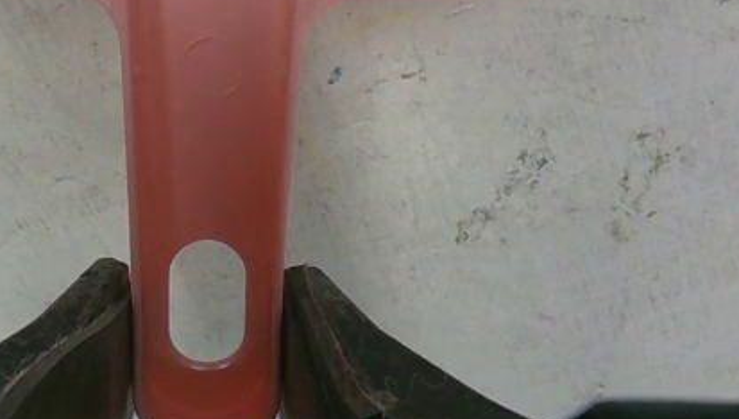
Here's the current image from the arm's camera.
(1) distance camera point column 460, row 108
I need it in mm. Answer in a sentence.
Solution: The distance between the lens and point column 460, row 108 is 178 mm.
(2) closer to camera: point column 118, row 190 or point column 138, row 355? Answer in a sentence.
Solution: Between point column 138, row 355 and point column 118, row 190, the nearer to the camera turns out to be point column 138, row 355.
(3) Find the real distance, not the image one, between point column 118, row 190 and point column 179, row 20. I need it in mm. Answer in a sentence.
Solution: From point column 118, row 190 to point column 179, row 20 it is 71 mm.
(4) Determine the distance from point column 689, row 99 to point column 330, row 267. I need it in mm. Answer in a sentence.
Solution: Measured in 3D, the distance from point column 689, row 99 to point column 330, row 267 is 89 mm.
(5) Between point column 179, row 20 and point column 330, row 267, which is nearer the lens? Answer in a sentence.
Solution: In this photo, of point column 330, row 267 and point column 179, row 20, the one closer to the camera is point column 179, row 20.
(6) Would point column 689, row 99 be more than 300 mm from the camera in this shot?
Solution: no
